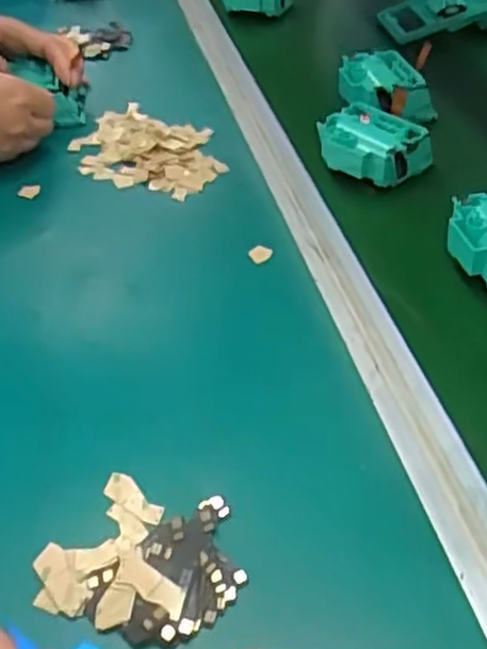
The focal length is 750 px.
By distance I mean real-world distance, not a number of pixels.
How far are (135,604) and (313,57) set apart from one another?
74.1cm

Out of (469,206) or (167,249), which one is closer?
(469,206)

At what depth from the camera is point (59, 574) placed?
14.03 inches

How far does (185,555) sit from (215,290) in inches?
9.00

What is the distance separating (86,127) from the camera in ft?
2.22

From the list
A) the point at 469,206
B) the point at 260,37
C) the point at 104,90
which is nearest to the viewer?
the point at 469,206

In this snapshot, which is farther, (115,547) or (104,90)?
(104,90)

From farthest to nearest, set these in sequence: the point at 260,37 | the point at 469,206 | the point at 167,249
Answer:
the point at 260,37 → the point at 167,249 → the point at 469,206

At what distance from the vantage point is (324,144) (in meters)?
0.60

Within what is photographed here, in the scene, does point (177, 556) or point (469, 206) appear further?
point (469, 206)

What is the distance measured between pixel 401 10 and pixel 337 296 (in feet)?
1.64

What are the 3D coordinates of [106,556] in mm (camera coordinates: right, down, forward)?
(-64, 108, 363)

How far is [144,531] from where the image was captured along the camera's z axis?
0.38 metres

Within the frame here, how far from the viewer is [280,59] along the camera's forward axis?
0.93 meters

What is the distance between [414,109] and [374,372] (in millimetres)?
317

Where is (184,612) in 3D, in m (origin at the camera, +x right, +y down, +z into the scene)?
(-0.025, 0.125, 0.340)

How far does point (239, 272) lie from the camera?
53.9 centimetres

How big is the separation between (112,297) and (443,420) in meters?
0.27

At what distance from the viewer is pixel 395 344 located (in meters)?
0.46

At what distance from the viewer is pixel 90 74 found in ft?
2.55

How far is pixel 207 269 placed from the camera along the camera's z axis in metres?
0.55

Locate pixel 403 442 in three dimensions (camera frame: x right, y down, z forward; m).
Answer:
(0.086, 0.063, 0.405)

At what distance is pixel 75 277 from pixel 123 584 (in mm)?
270
